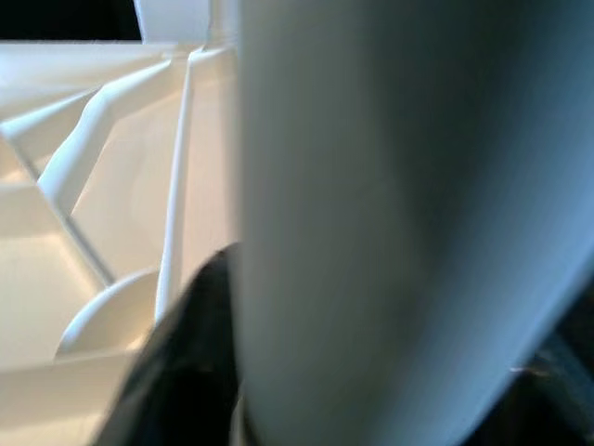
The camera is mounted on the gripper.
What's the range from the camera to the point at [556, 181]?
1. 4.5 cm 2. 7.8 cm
1
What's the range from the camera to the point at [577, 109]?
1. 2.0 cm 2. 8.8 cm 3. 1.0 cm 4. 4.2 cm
4
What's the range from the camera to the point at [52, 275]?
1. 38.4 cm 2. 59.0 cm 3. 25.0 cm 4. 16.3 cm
4
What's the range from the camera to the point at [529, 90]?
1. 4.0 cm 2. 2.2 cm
1
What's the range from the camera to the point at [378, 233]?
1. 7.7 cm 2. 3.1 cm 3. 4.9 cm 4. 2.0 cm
3
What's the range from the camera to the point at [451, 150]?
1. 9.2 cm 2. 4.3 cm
2
